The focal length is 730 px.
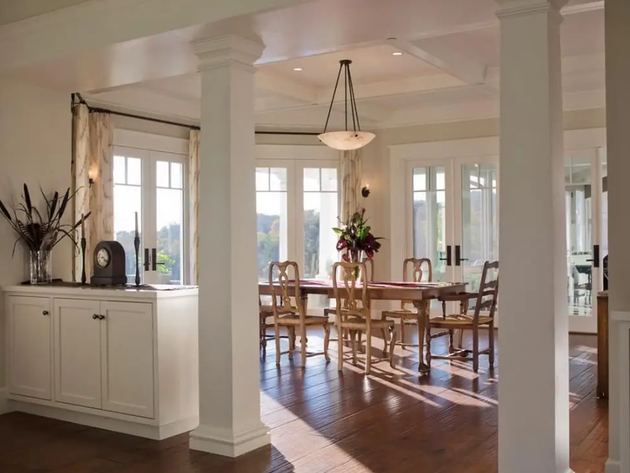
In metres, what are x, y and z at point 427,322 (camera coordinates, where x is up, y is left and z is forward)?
(-0.79, -1.04, 6.73)

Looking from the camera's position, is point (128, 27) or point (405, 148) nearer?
point (128, 27)

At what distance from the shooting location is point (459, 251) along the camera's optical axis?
954 centimetres

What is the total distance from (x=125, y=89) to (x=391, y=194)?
12.7ft

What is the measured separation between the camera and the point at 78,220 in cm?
732

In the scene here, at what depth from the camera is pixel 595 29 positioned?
6690mm

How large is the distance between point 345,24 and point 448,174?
577cm

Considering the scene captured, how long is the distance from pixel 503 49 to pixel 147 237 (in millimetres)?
5974

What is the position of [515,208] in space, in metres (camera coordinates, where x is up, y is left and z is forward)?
(0.13, -0.90, 3.29)

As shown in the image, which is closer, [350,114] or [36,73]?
[36,73]

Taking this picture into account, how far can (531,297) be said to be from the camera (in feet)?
10.7

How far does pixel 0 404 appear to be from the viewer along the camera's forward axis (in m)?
5.33

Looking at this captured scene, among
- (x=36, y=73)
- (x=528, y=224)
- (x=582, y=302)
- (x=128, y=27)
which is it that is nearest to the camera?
(x=528, y=224)

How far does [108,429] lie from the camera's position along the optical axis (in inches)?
189

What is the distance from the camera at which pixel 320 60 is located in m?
7.59

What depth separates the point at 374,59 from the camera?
7592 mm

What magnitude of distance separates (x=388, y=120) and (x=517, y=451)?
7146 mm

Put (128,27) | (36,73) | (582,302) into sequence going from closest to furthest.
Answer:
(128,27), (36,73), (582,302)

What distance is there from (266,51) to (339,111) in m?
5.06

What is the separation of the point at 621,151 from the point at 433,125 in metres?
6.35

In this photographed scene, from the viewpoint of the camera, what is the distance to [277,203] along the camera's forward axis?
999 cm

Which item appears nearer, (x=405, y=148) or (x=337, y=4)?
(x=337, y=4)

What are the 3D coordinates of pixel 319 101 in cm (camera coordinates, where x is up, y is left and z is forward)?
(166, -6, 899)
